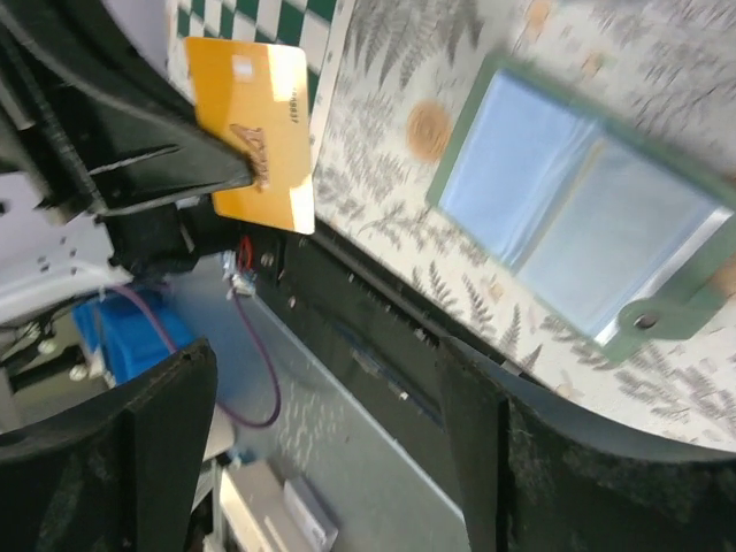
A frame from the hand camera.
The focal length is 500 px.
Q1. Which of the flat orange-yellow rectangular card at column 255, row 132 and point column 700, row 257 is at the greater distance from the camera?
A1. Point column 700, row 257 is farther.

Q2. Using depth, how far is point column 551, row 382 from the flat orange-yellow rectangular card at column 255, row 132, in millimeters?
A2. I'd say 234 mm.

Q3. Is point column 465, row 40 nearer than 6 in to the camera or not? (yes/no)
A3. No.

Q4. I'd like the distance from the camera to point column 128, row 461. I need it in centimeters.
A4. The camera is 7.9 cm from point column 128, row 461.

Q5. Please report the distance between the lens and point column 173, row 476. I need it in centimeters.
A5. Somewhere near 10.0 cm.

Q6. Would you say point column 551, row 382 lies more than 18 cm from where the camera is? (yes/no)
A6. Yes.

